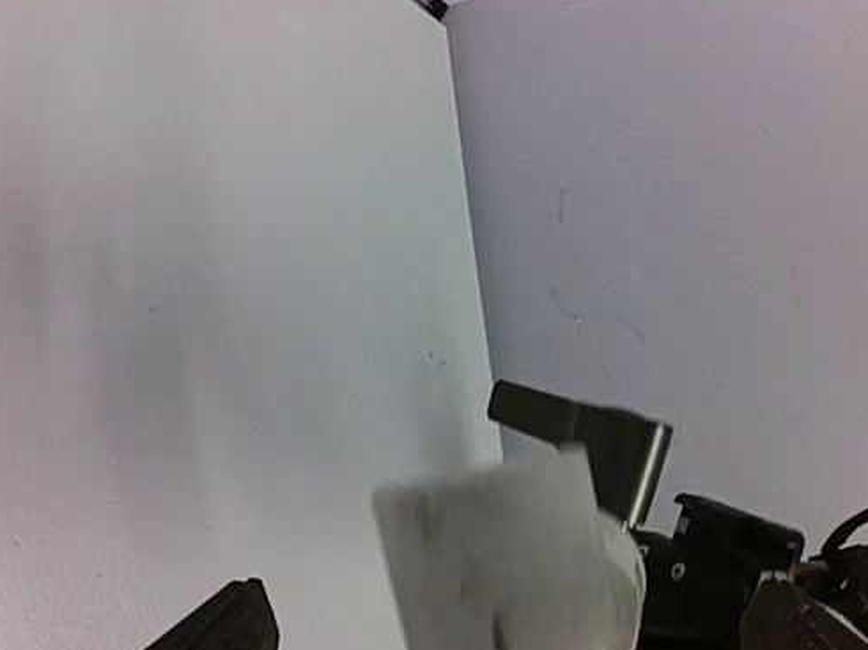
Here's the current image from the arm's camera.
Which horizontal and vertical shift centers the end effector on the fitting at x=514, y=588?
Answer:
left 1 mm, then up 2 mm
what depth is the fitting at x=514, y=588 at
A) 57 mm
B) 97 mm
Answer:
B
